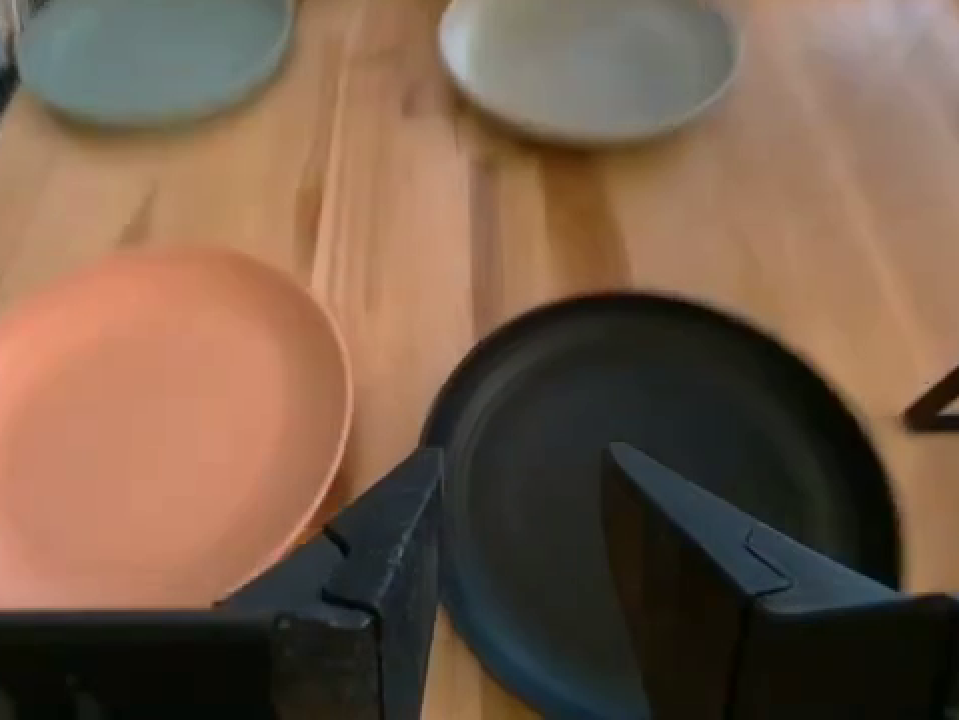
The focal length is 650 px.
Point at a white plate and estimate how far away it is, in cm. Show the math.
Location: (594, 71)
Edges: (450, 72), (734, 72)
Size in the image = 734 - 450 = 284 px
Real size ~ 18.1 cm
Distance from the camera = focal length * real size / size in the image = 650 * 18.1 / 284 = 41.4 cm
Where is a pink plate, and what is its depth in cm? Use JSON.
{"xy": [122, 451], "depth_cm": 30.7}
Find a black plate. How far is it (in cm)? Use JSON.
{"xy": [642, 371], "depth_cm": 31.2}
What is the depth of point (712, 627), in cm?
6.8
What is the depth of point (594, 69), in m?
0.444
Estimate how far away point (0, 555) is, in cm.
28.2
